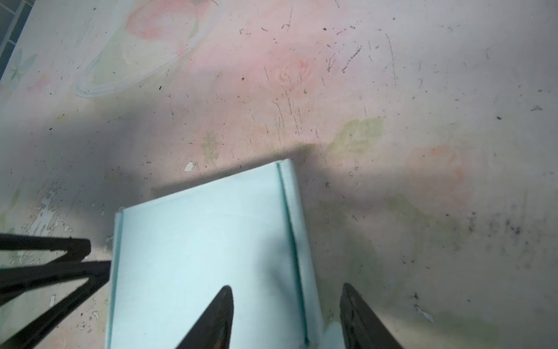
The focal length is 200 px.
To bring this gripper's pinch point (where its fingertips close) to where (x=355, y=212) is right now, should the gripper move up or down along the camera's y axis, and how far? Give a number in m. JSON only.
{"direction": "up", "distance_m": 0.029}

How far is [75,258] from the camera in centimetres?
18.0

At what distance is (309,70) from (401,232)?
15.6 cm

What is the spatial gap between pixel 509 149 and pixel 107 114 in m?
0.433

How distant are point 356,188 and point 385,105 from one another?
0.070 metres

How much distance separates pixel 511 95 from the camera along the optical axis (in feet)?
0.454

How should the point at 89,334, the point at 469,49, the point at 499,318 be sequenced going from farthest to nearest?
the point at 89,334 > the point at 469,49 > the point at 499,318

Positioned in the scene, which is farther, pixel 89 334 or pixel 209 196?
pixel 89 334

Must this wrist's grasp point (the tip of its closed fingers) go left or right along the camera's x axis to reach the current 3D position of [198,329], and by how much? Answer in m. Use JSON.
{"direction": "left", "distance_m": 0.029}

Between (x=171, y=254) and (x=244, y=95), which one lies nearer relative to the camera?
(x=171, y=254)

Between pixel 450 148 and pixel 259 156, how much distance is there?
151 millimetres

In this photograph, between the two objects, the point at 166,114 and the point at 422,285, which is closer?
the point at 422,285

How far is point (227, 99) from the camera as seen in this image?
0.710ft

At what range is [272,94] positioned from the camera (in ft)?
0.654

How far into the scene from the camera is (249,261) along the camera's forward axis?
0.130 m

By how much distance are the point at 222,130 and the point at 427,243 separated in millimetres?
201

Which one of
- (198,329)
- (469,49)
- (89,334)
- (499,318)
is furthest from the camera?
(89,334)

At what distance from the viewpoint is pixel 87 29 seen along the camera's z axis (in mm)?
353

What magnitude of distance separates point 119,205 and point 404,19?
0.345m

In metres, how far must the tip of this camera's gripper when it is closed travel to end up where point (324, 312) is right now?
0.069

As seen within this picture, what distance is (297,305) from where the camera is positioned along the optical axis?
118 millimetres

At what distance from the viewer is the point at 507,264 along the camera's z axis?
120mm

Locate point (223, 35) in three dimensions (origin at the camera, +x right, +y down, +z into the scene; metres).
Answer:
(-0.073, -0.168, 0.241)

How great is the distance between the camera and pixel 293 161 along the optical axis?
0.176m

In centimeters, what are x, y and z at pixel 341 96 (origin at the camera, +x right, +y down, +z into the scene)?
(5.2, -7.2, 17.6)

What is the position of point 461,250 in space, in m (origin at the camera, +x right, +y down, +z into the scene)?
(0.115, 0.041, 0.127)

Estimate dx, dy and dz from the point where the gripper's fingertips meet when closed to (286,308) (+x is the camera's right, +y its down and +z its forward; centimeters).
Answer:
(0.3, 2.1, 2.6)
